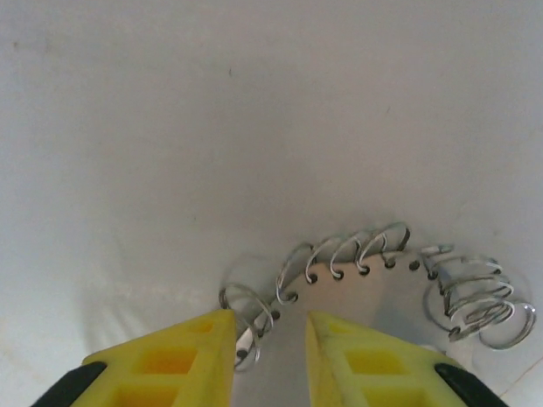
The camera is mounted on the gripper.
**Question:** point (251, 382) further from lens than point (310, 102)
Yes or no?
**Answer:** yes

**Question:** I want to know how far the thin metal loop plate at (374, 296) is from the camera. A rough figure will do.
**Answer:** approx. 134 millimetres

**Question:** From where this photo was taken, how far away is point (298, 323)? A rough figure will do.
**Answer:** approx. 136 millimetres

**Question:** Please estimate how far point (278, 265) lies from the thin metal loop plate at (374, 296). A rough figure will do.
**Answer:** approx. 40 millimetres

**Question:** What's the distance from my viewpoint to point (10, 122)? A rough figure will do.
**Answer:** approx. 108 millimetres

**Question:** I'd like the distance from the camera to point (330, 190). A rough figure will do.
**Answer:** approx. 121 millimetres

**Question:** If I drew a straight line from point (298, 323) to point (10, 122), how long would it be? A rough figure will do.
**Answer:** approx. 123 millimetres

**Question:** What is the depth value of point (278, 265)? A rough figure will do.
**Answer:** approx. 128 millimetres

